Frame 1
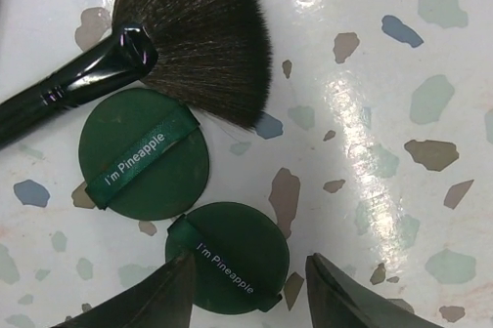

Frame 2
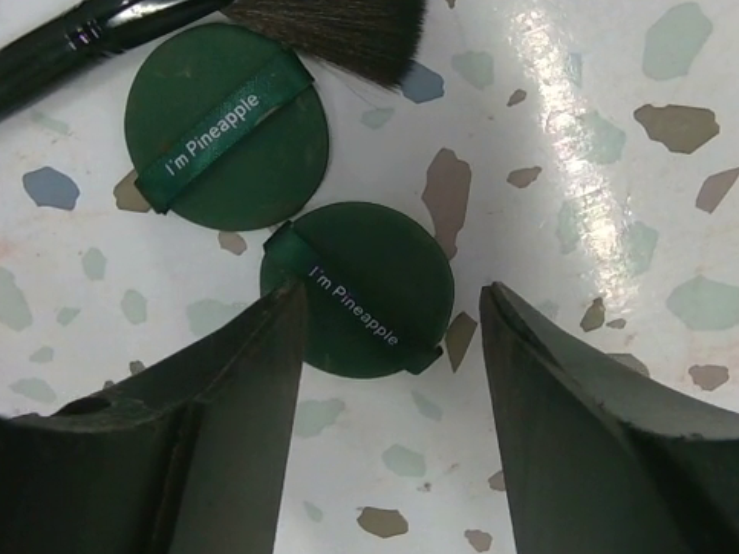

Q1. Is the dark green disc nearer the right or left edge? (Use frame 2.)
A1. Left

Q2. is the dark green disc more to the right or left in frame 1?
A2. Left

